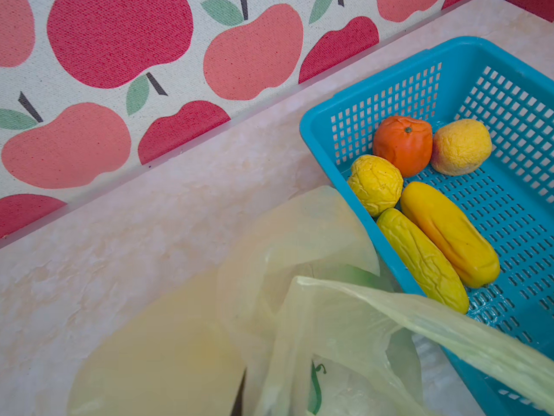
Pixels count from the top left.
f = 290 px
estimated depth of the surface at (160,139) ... 51.5 cm
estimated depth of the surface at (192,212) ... 44.5 cm
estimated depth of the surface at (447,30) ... 54.5 cm
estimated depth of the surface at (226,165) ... 47.8 cm
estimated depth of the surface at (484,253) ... 31.0 cm
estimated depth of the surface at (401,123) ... 37.7 cm
